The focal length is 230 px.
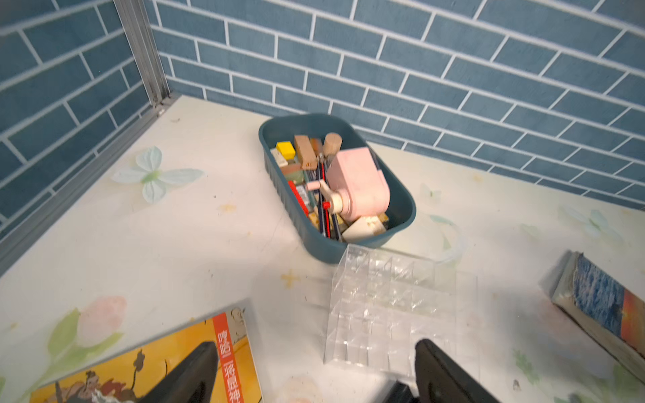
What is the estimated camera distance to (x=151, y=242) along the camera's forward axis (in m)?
0.276

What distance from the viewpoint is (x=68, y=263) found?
0.807 ft

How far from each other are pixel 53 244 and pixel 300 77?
42.5cm

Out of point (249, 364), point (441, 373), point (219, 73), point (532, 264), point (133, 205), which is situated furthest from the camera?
point (219, 73)

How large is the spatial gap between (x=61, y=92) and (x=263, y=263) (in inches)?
15.79

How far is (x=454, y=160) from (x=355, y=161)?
13.80 inches

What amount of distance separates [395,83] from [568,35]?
0.256 meters

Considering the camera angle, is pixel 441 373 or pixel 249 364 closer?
pixel 441 373

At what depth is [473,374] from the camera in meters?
0.258

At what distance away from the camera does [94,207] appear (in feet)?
0.953

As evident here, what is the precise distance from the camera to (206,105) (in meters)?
0.469

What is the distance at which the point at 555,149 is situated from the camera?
1.559 feet

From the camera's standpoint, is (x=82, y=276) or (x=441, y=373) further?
(x=82, y=276)

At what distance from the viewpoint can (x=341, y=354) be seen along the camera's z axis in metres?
0.242

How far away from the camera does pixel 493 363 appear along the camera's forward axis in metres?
0.271

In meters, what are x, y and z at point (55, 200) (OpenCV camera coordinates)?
(-0.333, -0.019, 0.289)

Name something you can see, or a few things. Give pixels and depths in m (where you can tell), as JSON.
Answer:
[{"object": "teal tray", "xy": [335, 244]}, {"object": "clear organizer", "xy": [394, 306]}, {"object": "comic book", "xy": [149, 369], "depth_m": 0.195}]

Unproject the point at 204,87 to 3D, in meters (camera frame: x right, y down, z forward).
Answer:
(-0.222, -0.242, 0.453)
